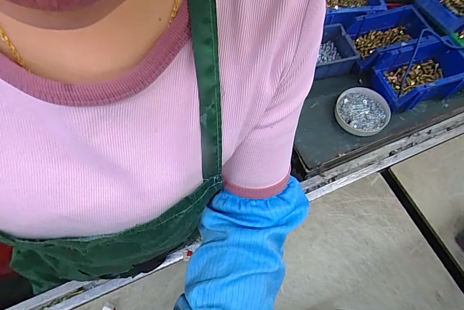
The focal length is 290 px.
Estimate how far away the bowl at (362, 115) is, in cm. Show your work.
Edge pixels: (333, 112), (390, 111)
True size: about 11.3 cm
Apparent size = sqrt((390 - 333)^2 + (112 - 111)^2) = 57 px
Depth = focal length * true size / apparent size = 290 * 11.3 / 57 = 57.5 cm
